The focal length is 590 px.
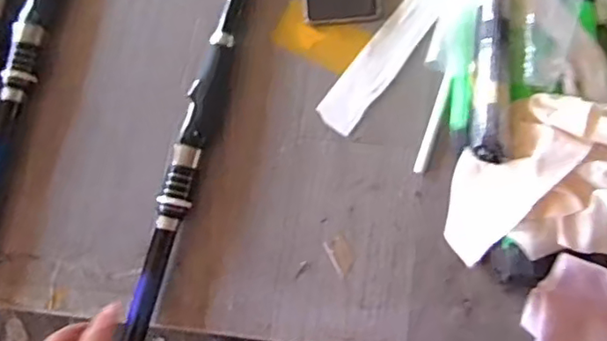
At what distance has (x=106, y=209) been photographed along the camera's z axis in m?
0.584

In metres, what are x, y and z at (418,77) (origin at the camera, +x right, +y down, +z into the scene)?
(0.112, -0.090, 0.547)

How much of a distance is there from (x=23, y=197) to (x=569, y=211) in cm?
49.7

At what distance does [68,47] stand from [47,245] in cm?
19.0

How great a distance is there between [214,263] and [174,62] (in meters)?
0.203

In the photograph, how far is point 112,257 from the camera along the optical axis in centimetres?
57.5

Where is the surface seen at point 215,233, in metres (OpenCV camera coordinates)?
(-0.075, 0.056, 0.560)

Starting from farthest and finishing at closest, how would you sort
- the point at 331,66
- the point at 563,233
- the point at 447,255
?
the point at 331,66
the point at 447,255
the point at 563,233

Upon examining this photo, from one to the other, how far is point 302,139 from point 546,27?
24.7 centimetres

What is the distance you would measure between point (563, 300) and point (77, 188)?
45.1 centimetres

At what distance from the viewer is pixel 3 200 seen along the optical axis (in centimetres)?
60.5

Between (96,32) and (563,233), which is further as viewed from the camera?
(96,32)

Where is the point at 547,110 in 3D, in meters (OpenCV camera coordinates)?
(0.205, -0.050, 0.463)

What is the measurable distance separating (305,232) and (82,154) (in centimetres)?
22.7

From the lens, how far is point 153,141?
58.7cm

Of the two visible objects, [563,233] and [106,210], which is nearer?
[563,233]

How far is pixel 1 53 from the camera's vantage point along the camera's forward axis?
0.618 m

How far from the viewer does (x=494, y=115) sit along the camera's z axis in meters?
0.462

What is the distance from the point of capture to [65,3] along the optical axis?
621mm

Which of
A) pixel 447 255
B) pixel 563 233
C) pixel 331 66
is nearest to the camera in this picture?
pixel 563 233

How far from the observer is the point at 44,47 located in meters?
0.613

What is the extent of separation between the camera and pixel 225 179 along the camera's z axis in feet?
1.854
